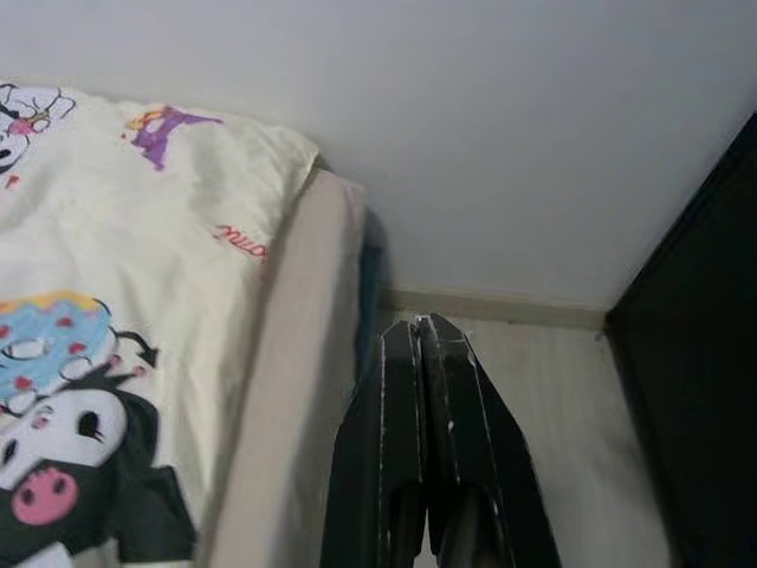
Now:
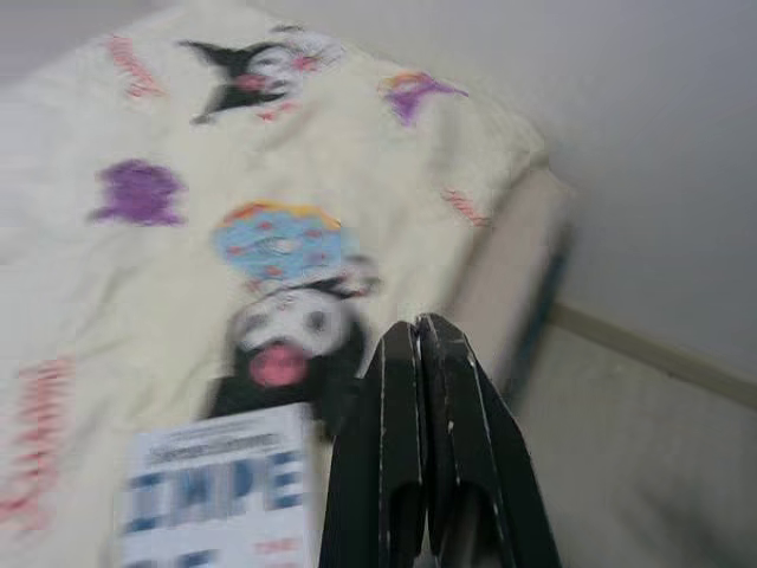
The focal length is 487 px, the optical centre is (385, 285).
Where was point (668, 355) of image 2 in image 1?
[503, 306]
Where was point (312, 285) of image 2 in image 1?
[75, 384]
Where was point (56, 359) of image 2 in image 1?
out of view
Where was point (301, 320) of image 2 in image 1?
[67, 429]
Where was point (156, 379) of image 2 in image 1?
out of view
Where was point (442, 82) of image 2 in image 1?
[192, 112]
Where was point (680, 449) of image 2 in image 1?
[535, 387]
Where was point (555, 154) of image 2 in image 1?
[335, 154]
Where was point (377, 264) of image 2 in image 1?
[152, 333]
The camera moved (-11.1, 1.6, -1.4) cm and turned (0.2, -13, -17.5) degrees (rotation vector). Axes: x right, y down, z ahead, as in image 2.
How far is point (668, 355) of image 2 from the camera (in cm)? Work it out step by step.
Match in image 1: (503, 306)
Lens distortion: small
Without the rotation = (503, 306) rotated by (-0.2, 13, 17.5) degrees = (614, 365)
Shift in x = 614 - 668 = -54 px
Pixels from centre = 614 - 385 = 229 px
Depth = (focal length · move right - pixels from centre · move ahead) / shift = (487 · (-11.1) - 229 · (-1.4)) / (-54) = (-5405.7 - (-320.6)) / (-54) = -5085.1 / (-54) = 94.2 cm
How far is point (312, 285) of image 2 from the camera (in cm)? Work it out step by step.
Match in image 1: (75, 384)
Lens distortion: small
Without the rotation = (75, 384) rotated by (-0.2, 13, 17.5) degrees = (198, 303)
Shift in x = 198 - 312 = -114 px
Pixels from centre = 198 - 385 = -187 px
Depth = (focal length · move right - pixels from centre · move ahead) / shift = (487 · (-11.1) - (-187) · (-1.4)) / (-114) = (-5405.7 - 261.8) / (-114) = -5667.5 / (-114) = 49.7 cm
